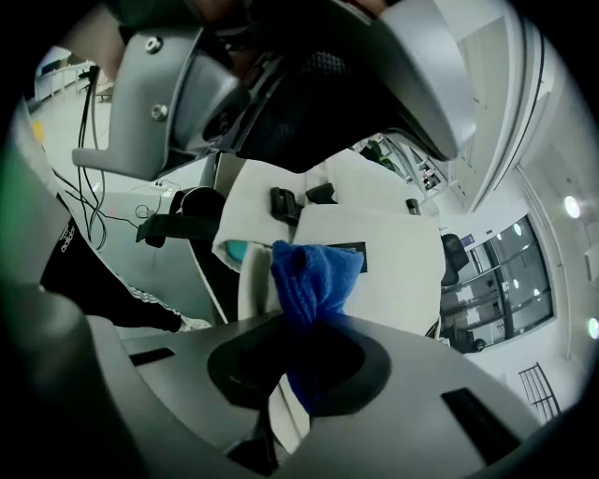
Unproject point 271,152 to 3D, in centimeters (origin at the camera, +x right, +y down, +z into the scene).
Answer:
(-1.8, -5.0, 7.0)

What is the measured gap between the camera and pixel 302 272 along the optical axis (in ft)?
0.290

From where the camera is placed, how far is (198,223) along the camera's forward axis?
0.419ft

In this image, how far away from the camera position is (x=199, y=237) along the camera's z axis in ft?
0.411

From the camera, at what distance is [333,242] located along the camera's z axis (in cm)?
11.8

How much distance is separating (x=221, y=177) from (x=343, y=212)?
198 millimetres

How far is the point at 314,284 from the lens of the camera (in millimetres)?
92

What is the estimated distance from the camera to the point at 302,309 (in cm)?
8.6

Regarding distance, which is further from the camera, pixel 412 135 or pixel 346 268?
pixel 346 268

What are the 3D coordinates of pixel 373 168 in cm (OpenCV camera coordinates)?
(11.0, -11.2, 19.2)

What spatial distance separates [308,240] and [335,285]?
41 millimetres

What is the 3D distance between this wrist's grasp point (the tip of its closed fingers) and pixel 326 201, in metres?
0.103

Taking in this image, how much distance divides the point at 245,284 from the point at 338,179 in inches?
5.70

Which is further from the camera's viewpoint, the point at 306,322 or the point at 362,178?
the point at 362,178

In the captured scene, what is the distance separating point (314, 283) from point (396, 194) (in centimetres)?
19.8

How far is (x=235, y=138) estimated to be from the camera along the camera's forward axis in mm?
62

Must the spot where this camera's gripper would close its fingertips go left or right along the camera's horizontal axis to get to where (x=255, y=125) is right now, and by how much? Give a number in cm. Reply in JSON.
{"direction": "left", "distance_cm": 1.8}

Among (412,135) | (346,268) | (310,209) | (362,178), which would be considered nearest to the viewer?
(412,135)

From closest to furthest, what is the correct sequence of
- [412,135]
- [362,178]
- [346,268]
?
[412,135] → [346,268] → [362,178]

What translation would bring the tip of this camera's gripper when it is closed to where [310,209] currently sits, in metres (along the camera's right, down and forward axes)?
(0.013, -0.081, 0.015)

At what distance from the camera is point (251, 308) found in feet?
0.316

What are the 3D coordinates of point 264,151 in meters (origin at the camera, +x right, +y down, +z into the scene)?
(-0.022, -0.050, 0.069)

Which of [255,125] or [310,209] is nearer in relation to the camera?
[255,125]

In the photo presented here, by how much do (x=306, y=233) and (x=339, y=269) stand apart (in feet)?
0.130

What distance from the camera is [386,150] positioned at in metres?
5.367

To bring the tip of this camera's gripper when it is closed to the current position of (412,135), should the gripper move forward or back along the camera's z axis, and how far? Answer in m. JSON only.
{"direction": "back", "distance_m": 0.050}

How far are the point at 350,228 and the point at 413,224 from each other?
109mm
